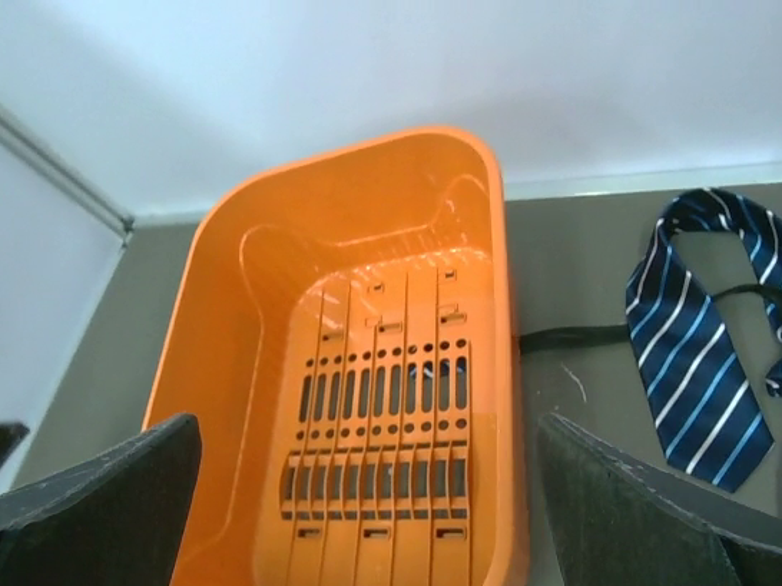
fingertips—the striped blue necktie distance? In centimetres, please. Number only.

36.5

